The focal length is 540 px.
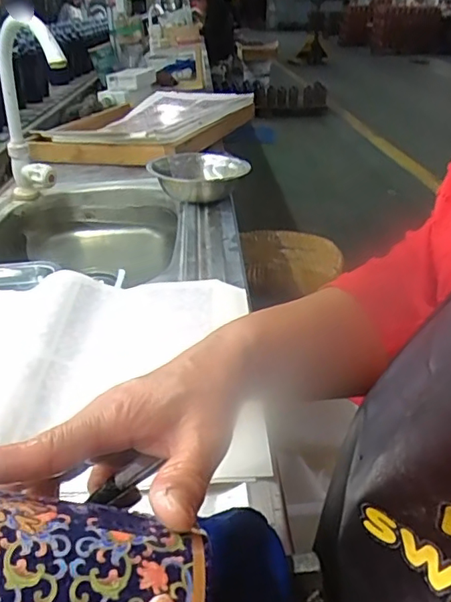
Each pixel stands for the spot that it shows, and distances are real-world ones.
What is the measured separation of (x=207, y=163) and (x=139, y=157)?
10.00 inches

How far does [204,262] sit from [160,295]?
0.103 m

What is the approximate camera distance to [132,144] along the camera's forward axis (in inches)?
42.18

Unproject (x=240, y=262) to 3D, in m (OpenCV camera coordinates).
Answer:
(0.018, -0.046, 0.649)

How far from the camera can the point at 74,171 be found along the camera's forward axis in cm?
105.7

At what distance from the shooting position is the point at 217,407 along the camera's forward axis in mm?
261

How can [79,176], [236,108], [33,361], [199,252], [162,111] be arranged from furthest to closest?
1. [162,111]
2. [236,108]
3. [79,176]
4. [199,252]
5. [33,361]

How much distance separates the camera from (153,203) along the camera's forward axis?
0.970m

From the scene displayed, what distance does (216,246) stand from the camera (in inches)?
27.79

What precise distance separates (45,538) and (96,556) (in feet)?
0.062

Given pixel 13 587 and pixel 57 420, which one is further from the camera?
pixel 57 420

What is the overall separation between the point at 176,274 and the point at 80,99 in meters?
1.328

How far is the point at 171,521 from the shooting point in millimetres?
211

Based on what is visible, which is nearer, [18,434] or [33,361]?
[18,434]

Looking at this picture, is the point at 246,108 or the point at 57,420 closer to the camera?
the point at 57,420

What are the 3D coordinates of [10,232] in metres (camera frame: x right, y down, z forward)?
(-0.360, -0.114, 0.892)

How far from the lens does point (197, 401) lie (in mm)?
260

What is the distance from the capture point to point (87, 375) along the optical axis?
479 millimetres

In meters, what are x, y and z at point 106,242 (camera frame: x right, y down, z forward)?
(-0.198, -0.098, 0.892)

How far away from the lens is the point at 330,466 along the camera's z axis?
3.188ft

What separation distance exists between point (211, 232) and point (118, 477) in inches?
20.74

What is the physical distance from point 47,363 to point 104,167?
2.348 ft

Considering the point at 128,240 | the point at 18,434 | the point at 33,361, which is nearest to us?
the point at 18,434
